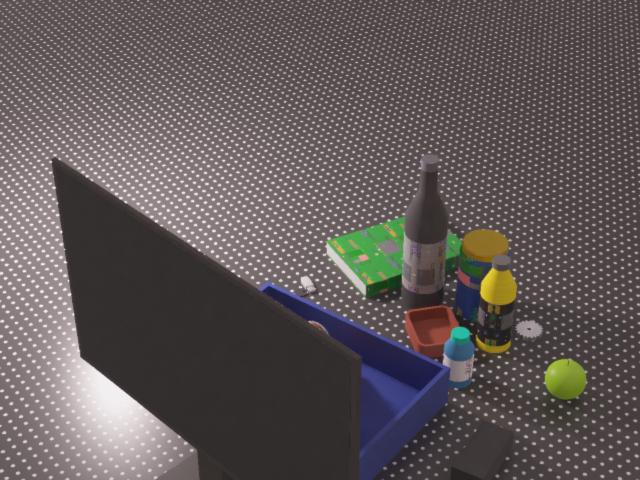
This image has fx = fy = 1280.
est. distance the bottle @ 459,357 to the spot at pixel 439,378: 0.07 m
direct distance the tray @ 430,329–the gear @ 528,331: 0.17 m
real distance the spot at pixel 112,238 to the spot at pixel 251,59: 1.40 m
point-to-point distance the jar @ 476,268–the spot at pixel 423,319: 0.15 m
sensor-to-gear @ 528,331 distance: 2.25 m
